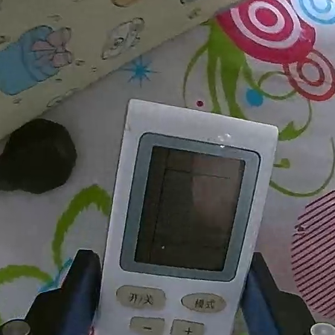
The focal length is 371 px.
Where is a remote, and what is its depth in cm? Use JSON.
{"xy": [183, 274], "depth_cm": 10.5}
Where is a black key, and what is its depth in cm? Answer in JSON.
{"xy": [36, 158], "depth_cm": 15.0}
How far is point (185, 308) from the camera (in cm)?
10.7
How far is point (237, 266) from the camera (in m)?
0.106
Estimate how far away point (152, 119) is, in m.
0.102
